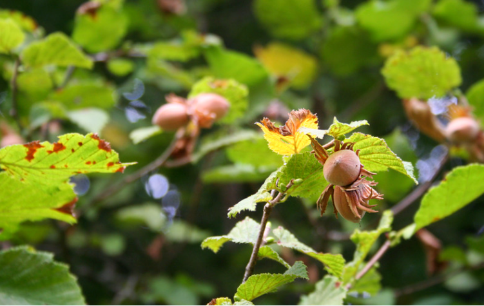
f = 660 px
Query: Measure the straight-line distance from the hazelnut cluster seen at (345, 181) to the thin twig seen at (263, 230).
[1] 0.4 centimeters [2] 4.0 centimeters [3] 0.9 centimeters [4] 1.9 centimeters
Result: [2]
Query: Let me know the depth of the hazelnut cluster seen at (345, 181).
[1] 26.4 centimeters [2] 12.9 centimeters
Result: [1]
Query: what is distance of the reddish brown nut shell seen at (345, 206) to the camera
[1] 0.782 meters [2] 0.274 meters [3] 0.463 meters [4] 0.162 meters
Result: [2]
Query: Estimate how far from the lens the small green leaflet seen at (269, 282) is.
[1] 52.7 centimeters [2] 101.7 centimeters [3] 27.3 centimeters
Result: [3]
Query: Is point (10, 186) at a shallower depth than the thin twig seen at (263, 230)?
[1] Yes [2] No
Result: [2]
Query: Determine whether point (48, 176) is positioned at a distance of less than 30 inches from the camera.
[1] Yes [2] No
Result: [1]
